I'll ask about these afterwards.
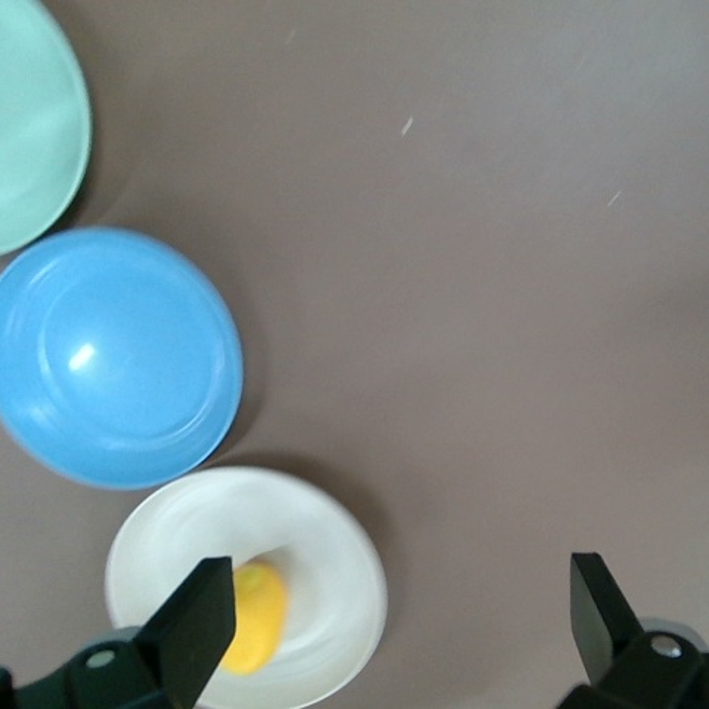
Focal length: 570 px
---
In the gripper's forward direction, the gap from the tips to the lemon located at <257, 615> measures 26 cm.
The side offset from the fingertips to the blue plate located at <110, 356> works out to 24 cm left.
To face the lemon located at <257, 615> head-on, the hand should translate 13 cm left and 17 cm down.
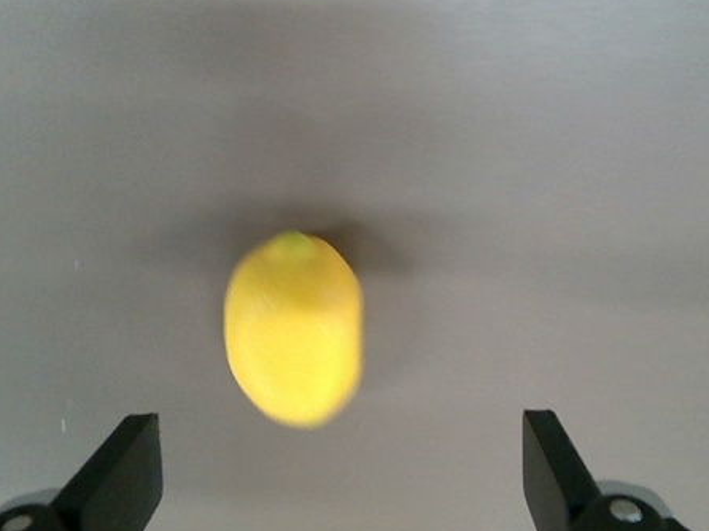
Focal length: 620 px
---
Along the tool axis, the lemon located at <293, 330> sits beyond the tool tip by 9 cm.
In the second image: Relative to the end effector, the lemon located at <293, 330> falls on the left.
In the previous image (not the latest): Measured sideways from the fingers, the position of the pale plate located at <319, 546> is 9 cm left.
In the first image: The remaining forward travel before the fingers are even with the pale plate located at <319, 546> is 30 cm.
